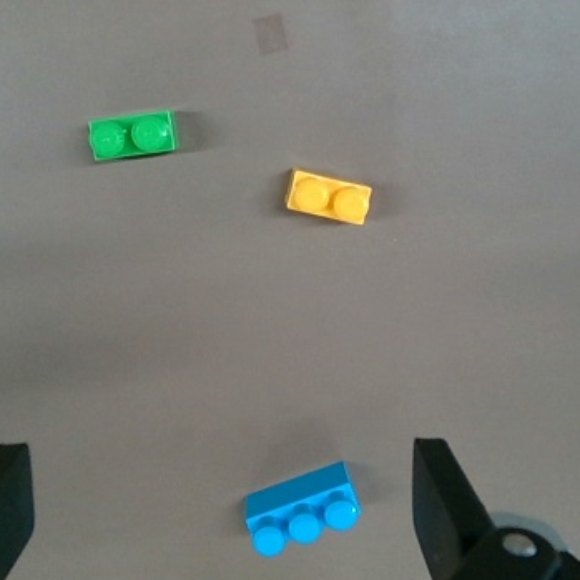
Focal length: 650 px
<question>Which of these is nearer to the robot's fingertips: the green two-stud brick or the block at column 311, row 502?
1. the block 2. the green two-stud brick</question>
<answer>2. the green two-stud brick</answer>
